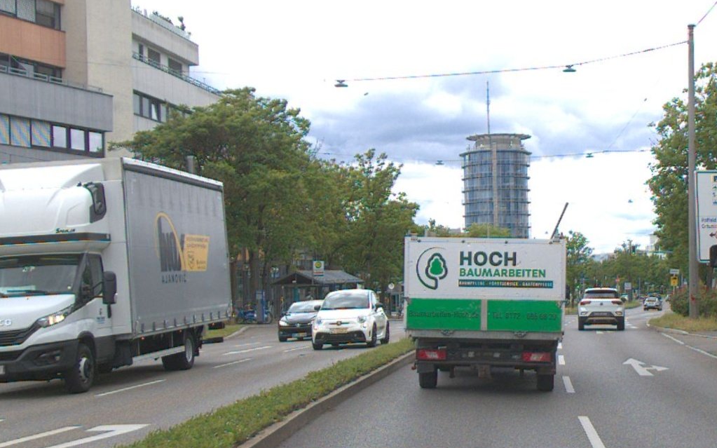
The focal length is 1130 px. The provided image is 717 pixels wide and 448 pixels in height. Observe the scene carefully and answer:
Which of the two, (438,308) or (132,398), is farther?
(132,398)

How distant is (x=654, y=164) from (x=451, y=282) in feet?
107

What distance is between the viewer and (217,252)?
2478 centimetres

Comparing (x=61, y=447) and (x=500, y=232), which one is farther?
(x=500, y=232)

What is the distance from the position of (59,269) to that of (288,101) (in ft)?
160

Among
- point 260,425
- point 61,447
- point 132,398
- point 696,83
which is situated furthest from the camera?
point 696,83

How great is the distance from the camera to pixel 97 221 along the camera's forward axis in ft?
62.7

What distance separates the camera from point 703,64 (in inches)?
1752

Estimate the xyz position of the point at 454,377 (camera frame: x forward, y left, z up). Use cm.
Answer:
(1607, -137, -210)

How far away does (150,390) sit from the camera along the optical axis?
59.3 feet

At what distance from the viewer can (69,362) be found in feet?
58.6

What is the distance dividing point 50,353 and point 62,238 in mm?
2182

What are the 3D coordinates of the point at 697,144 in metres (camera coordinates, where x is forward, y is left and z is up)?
(42.66, -12.98, 2.95)

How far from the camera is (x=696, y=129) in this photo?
145 ft

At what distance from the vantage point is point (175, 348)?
23.3 m

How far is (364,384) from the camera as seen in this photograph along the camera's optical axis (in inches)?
626

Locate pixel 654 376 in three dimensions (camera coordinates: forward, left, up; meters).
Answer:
(18.78, -5.02, -2.47)

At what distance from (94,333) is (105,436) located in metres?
6.55

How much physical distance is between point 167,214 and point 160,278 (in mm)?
1344

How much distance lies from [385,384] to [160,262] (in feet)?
19.2

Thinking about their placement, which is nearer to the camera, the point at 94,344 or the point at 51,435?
the point at 51,435

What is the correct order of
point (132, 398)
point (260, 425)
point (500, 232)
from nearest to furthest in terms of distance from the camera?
point (260, 425)
point (500, 232)
point (132, 398)

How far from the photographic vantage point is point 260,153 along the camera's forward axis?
6204 cm
